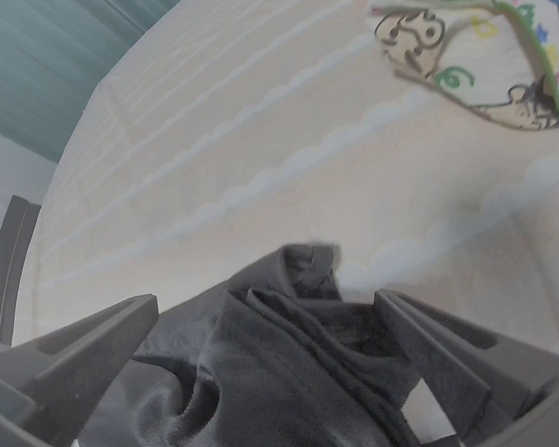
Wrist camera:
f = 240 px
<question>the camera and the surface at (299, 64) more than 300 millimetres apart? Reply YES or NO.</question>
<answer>NO</answer>
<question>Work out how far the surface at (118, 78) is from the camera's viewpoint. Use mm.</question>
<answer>607 millimetres</answer>
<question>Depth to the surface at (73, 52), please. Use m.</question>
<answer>0.909 metres</answer>
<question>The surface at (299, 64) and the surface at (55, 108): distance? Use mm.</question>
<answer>2093 millimetres</answer>
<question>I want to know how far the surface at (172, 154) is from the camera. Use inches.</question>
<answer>9.1 inches</answer>
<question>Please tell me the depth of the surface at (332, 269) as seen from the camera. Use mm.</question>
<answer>120 millimetres</answer>
